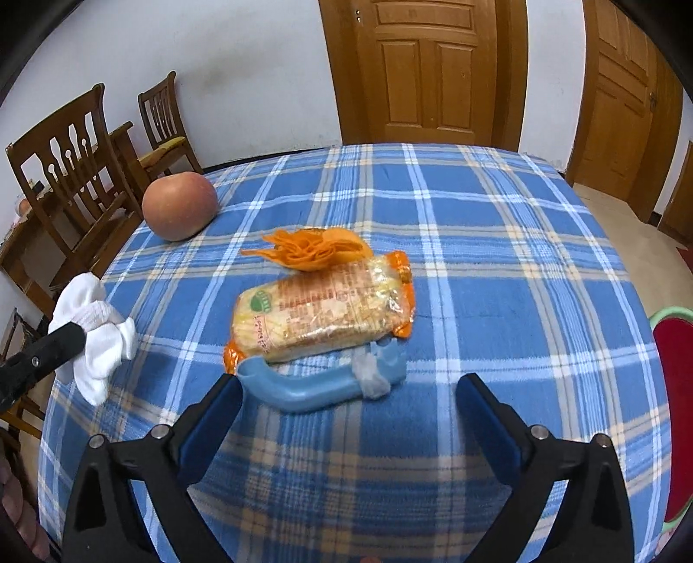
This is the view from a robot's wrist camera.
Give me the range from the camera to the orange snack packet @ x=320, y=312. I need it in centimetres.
Roughly 12.5 centimetres from the viewpoint.
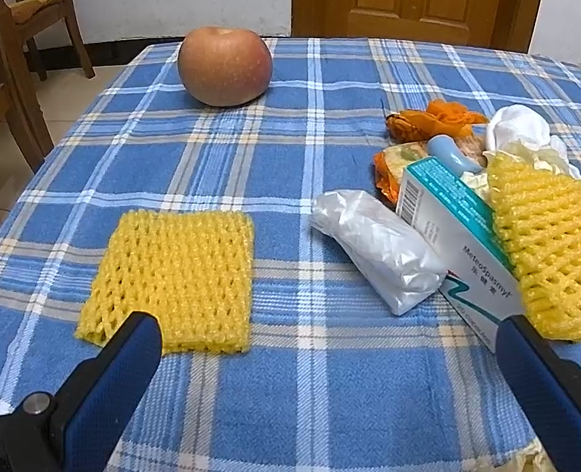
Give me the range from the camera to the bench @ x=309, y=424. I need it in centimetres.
Roughly 15.4 centimetres from the viewpoint.
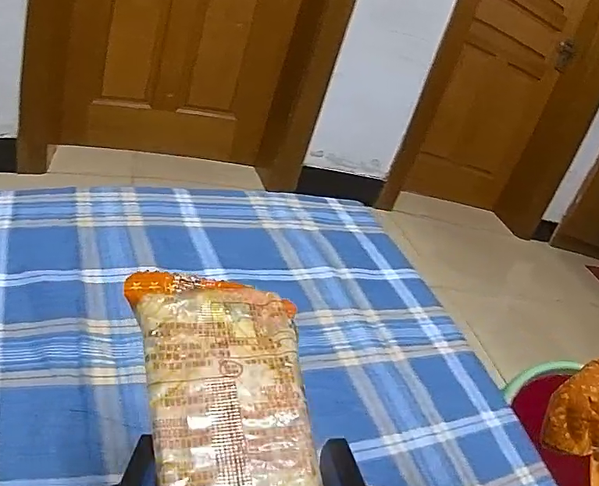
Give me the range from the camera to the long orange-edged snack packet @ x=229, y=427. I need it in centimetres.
Roughly 10.4 centimetres from the viewpoint.
